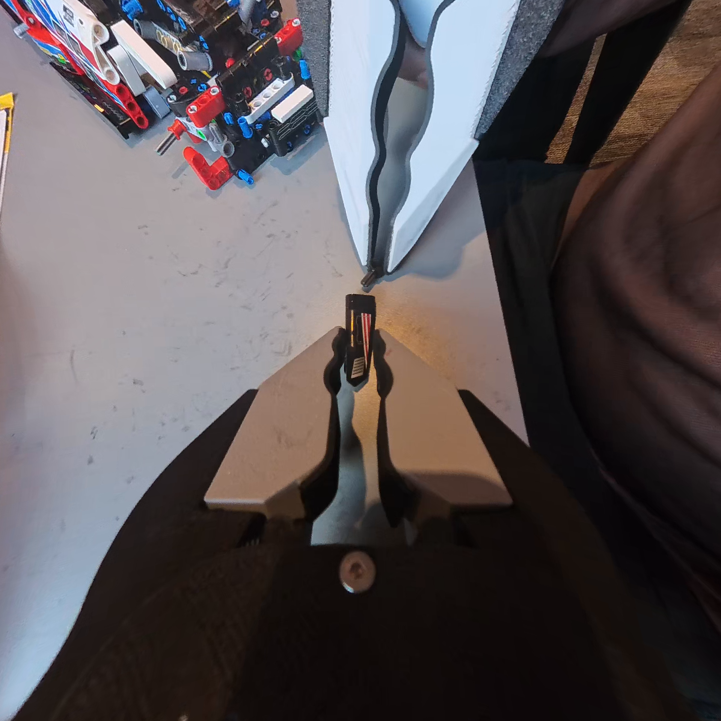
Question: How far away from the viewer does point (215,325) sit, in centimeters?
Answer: About 16.4 centimeters.

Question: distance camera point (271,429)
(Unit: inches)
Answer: About 3.2 inches.

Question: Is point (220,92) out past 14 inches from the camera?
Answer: No.

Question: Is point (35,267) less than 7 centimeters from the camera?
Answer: No.

